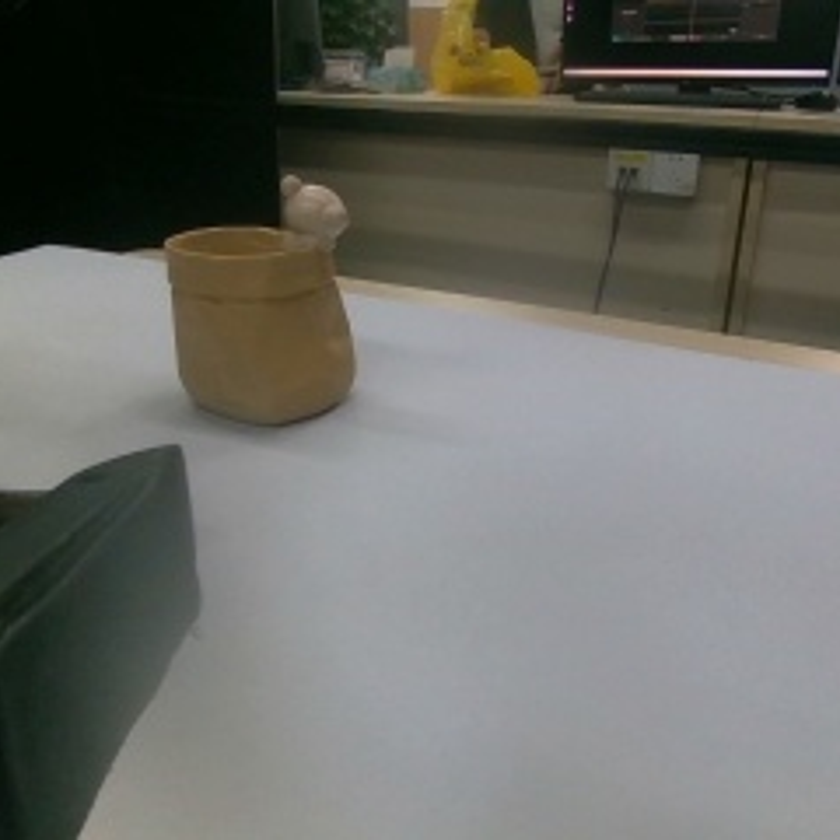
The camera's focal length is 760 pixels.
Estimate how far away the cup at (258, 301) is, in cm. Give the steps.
Real size ≈ 7.5 cm
Opposite edges: (171, 306), (339, 298)
Size in pixels = √((339 - 171)² + (306 - 298)²) = 168 px
Depth = focal length · real size / size in pixels = 760 · 7.5 / 168 = 33.9 cm
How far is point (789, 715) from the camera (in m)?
0.198
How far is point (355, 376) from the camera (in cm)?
37.2
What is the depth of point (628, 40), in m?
1.739
